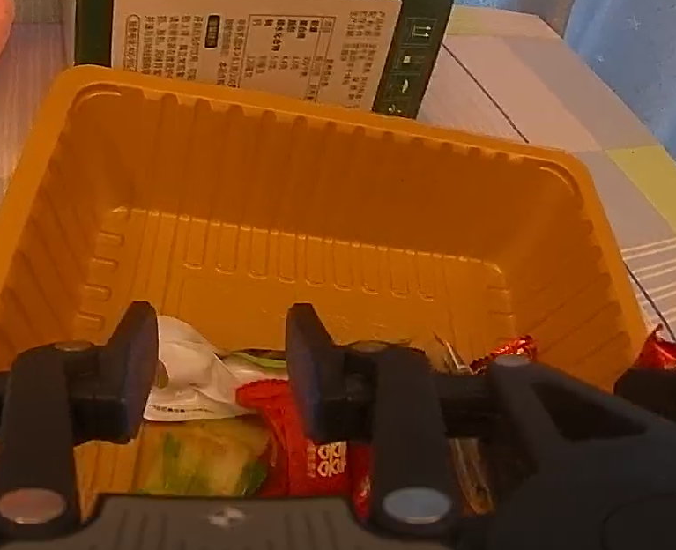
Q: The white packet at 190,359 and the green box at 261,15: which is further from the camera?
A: the green box
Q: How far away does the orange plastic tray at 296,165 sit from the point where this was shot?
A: 31.4 cm
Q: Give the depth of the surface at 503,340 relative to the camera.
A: 33.5 cm
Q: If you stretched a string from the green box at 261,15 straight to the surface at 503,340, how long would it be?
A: 20.6 cm
